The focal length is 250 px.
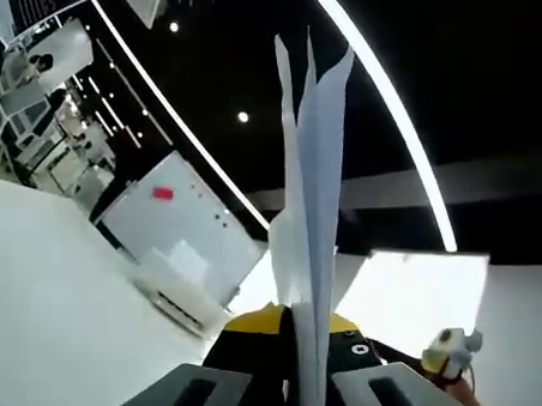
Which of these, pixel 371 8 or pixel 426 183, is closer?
pixel 371 8

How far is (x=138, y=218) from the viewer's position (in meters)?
1.227

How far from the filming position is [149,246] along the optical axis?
1250 mm

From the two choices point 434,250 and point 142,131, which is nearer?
point 434,250

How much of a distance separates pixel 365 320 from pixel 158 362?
282.6 centimetres

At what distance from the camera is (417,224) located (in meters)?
2.755

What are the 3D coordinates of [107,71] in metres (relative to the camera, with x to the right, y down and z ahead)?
(-4.044, -3.102, 4.555)

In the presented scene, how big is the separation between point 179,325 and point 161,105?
4.623 meters

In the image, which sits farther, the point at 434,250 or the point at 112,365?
the point at 434,250

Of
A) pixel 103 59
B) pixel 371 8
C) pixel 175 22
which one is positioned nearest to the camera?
pixel 371 8

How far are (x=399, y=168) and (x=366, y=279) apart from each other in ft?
5.263

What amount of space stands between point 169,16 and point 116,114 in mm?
2999

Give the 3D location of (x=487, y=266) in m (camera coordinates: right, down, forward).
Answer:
(2.419, 0.768, 2.003)

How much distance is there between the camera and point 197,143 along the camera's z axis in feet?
13.968

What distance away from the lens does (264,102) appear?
2.909 meters

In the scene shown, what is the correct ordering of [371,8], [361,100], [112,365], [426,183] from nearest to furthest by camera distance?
[112,365] < [371,8] < [426,183] < [361,100]

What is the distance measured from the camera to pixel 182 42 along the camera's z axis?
285.5 centimetres

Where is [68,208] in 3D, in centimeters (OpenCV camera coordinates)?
(-72.1, 3.3, 68.5)

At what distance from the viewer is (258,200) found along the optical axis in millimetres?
4677

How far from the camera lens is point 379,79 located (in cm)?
149.9

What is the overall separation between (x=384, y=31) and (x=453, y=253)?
8.643 ft

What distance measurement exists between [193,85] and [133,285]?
11.321ft

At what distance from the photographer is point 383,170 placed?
254.4 cm
